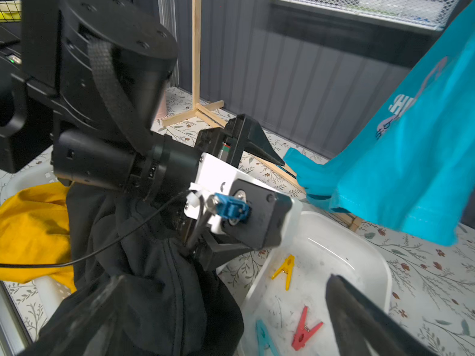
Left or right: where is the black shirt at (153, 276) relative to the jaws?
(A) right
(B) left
(B)
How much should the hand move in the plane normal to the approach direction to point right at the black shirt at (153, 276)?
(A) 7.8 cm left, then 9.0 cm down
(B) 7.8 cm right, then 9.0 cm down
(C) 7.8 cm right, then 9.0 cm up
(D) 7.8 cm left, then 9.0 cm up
(A)
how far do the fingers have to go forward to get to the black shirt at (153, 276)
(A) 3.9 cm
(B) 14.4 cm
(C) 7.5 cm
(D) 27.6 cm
(C)
